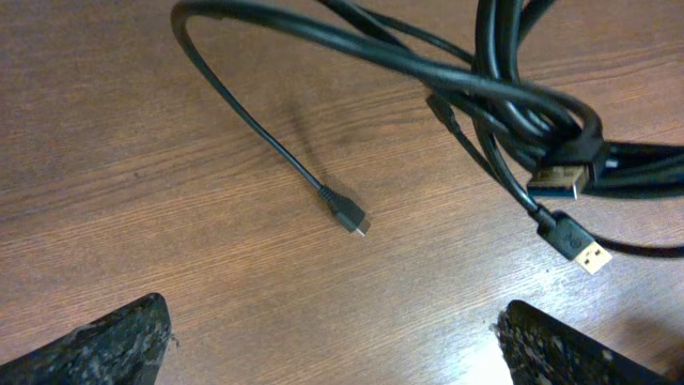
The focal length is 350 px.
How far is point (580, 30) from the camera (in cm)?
37.5
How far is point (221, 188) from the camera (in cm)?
27.4
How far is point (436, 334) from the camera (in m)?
0.296
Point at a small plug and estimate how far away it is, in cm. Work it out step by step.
Pixel: (347, 213)
Endpoints: (321, 189), (367, 231)
Size in pixels = sqrt((367 - 321)^2 + (231 - 189)^2) = 62 px
Physical size: about 5.2 cm
Depth = focal length * physical size / size in pixels = 350 * 5.2 / 62 = 29.4 cm
